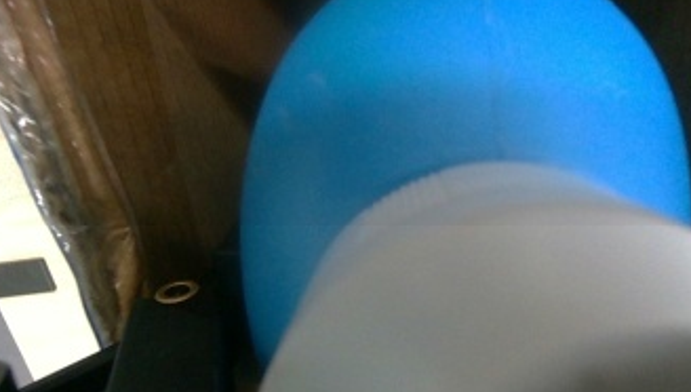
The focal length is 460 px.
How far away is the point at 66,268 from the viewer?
281mm

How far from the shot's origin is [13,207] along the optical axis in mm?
270

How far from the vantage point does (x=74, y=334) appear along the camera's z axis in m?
0.297

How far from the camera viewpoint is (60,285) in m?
0.285

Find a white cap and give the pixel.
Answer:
(536, 319)

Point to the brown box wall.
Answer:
(93, 98)

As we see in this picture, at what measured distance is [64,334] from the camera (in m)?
0.298

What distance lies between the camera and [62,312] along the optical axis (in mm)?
292

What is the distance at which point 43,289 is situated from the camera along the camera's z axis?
28.7 centimetres
